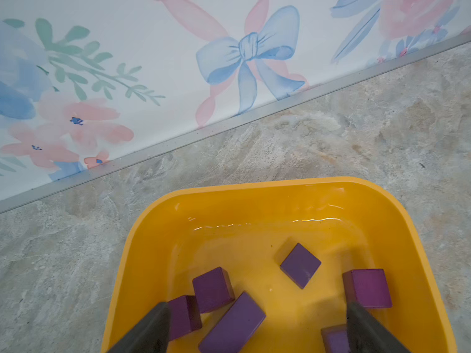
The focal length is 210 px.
### Calculate the tool-frame translation, excluding approach, that aligns the gripper with the long bar.
a. right by 1.0 inches, up by 3.9 inches b. right by 1.0 inches, down by 3.9 inches c. left by 1.0 inches, down by 3.9 inches d. left by 1.0 inches, up by 3.9 inches
c

### To grab the cube, do I steer left or right?
a. right b. left
a

### Project the fingertip-to-long bar vector onto the approach axis: how long is it?
a. 0.9 inches b. 0.2 inches c. 2.0 inches d. 0.4 inches
c

### what's the forward distance to the cube from the fingertips along the gripper's pointing direction
a. 7.6 inches b. 1.7 inches c. 3.6 inches d. 0.8 inches
c

